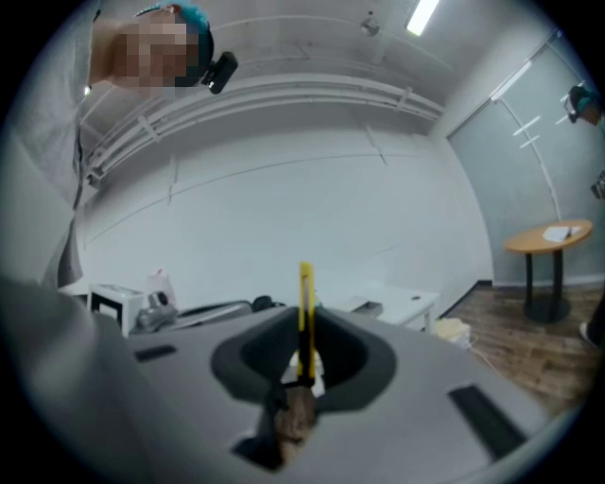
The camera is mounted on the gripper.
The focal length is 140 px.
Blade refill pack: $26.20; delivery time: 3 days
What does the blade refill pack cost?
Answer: The blade refill pack costs $26.20.
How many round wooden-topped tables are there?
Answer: There is one round wooden-topped table.
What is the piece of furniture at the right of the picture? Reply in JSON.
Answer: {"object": "round table"}
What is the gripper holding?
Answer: The gripper is holding a slim yellow and black object that looks like a utility knife.
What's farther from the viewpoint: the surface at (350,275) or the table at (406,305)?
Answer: surface at (350,275)
